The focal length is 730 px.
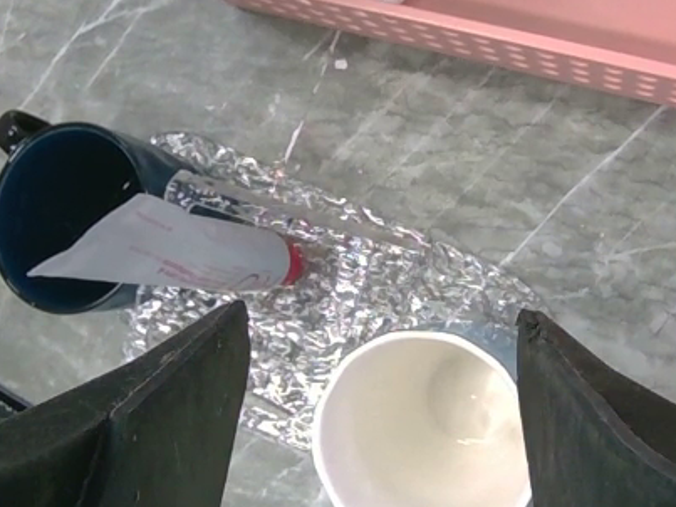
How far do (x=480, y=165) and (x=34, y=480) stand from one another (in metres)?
0.326

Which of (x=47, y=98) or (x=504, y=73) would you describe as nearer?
(x=504, y=73)

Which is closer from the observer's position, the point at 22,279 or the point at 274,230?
the point at 22,279

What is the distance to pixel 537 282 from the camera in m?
0.359

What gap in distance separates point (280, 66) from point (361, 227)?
0.104 m

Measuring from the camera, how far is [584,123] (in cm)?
35.4

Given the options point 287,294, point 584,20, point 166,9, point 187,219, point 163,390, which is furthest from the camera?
point 166,9

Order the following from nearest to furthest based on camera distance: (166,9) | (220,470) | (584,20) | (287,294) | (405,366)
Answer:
(220,470), (405,366), (584,20), (287,294), (166,9)

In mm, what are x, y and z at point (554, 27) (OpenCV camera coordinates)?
(110, -115, 357)

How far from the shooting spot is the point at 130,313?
0.438 metres

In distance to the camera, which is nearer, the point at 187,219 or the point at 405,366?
the point at 187,219

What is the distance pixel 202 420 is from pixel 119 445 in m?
0.031

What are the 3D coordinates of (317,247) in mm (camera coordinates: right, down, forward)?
(-10, -4, 400)

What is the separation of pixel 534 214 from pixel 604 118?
5.9 cm

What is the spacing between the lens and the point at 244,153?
41.8 centimetres

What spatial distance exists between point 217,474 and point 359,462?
0.555ft

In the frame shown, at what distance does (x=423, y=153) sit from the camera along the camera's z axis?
382 millimetres

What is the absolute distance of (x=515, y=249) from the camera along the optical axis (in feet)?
1.191

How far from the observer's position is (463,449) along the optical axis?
0.351 meters

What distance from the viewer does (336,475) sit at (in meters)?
0.275

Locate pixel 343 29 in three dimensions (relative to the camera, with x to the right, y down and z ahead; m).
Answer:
(0.003, -0.119, 0.385)

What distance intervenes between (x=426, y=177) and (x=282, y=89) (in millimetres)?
98

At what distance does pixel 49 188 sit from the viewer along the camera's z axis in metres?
0.382
